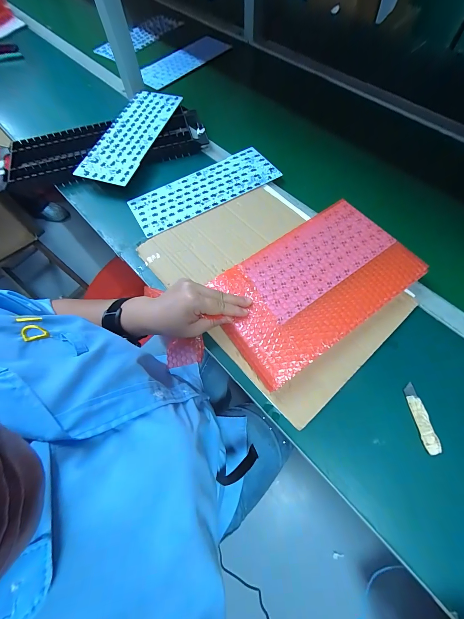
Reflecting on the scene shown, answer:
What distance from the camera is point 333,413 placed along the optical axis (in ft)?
1.190

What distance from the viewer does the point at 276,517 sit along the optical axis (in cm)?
94.3

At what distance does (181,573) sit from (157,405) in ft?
0.424

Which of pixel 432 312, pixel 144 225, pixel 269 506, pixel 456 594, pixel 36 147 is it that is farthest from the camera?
pixel 269 506

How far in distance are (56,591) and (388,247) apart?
52.7 cm

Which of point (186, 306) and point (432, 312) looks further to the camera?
point (432, 312)

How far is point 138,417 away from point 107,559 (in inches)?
3.93

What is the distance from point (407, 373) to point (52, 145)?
84.1 cm

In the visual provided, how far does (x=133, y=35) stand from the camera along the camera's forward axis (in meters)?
0.853

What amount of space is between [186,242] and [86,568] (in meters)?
0.437

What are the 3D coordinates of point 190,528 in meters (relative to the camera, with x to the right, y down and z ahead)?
(-0.034, 0.178, 0.211)

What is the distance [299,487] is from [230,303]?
934mm

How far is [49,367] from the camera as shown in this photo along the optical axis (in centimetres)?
23.6

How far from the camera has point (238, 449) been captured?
1.723ft

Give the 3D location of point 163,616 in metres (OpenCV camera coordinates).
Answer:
(-0.045, 0.203, 0.171)

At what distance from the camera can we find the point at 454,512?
31.9 cm

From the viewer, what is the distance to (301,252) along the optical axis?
43.2 centimetres

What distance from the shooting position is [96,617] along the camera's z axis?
0.149 meters

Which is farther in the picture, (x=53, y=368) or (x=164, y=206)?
(x=164, y=206)

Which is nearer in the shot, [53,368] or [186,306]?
[53,368]

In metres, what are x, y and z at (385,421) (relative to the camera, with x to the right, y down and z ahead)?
(0.209, 0.153, 0.355)

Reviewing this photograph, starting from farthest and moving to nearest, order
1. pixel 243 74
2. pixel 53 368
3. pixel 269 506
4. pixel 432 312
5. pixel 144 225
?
pixel 269 506 > pixel 243 74 > pixel 144 225 > pixel 432 312 > pixel 53 368

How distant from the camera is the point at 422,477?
33.0 centimetres
